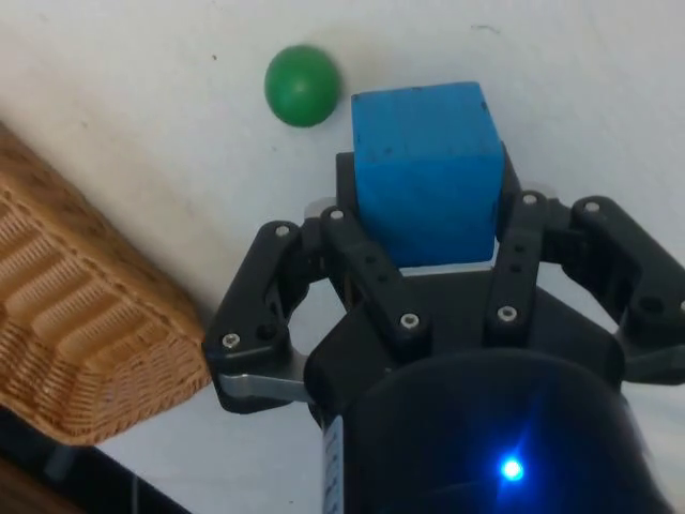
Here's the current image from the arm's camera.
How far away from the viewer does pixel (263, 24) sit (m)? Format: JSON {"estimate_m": 0.369}
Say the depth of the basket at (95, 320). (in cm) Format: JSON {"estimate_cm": 52.2}
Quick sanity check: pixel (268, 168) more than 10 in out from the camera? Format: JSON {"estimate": true}
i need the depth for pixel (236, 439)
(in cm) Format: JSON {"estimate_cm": 64.0}
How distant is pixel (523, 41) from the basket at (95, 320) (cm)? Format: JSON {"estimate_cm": 37.6}
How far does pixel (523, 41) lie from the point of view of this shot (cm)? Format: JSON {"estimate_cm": 36.0}
